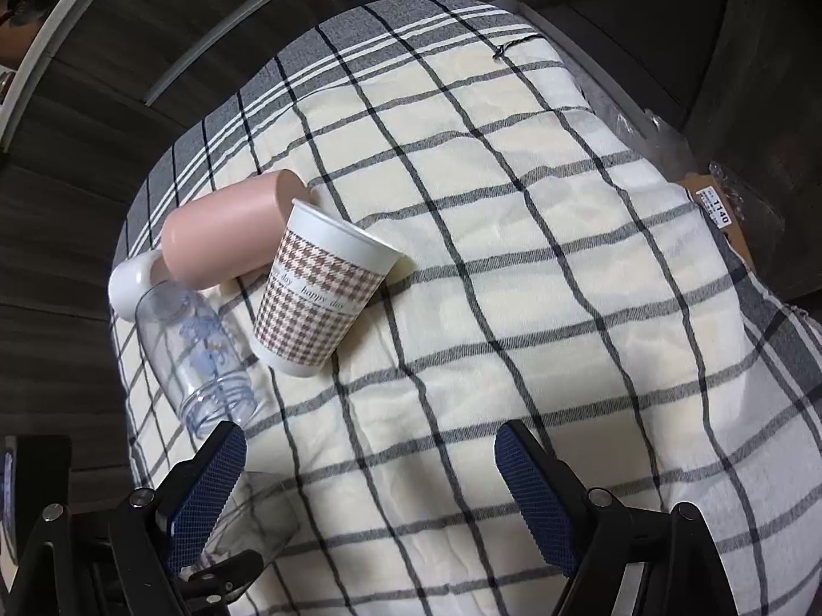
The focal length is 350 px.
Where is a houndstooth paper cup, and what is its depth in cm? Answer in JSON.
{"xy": [319, 291], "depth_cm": 18.5}
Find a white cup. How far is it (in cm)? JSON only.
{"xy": [134, 286], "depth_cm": 26.9}
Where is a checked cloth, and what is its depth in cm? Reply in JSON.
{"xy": [537, 308], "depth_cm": 18.5}
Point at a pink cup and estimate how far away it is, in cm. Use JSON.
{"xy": [228, 234], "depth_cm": 22.2}
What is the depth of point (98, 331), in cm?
76.3
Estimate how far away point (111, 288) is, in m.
0.279
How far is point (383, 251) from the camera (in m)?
0.183
